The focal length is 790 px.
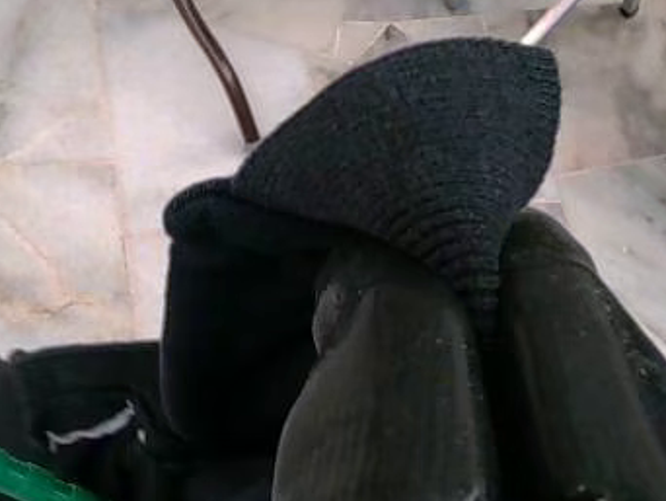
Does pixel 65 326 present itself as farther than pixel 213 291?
Yes

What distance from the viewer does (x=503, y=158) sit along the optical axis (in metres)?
0.081

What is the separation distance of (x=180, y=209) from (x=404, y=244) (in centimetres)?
3.7

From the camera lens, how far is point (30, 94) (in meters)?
0.983

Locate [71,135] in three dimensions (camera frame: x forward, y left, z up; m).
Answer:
(0.971, 0.324, 0.142)

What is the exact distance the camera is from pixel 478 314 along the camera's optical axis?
2.97 inches

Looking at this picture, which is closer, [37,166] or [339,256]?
[339,256]

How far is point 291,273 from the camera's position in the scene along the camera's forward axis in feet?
0.344

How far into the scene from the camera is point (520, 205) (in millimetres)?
84

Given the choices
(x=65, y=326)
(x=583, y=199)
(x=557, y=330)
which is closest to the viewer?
(x=557, y=330)

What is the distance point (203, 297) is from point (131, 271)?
825mm

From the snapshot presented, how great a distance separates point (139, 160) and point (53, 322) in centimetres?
23.4

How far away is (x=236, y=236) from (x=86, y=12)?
3.487 ft

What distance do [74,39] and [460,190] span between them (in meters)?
1.056

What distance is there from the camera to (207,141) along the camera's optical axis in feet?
3.345

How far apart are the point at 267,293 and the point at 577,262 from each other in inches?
1.82

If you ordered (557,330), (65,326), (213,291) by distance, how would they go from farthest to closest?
(65,326), (213,291), (557,330)

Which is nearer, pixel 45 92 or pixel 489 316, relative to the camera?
pixel 489 316

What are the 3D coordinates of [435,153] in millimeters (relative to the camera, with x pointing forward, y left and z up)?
(78, -10, 10)

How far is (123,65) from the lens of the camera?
3.407 ft

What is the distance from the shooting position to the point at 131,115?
3.303 ft

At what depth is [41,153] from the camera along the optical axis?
952mm

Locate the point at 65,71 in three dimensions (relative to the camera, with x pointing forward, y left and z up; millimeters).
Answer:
(1011, 345, 231)
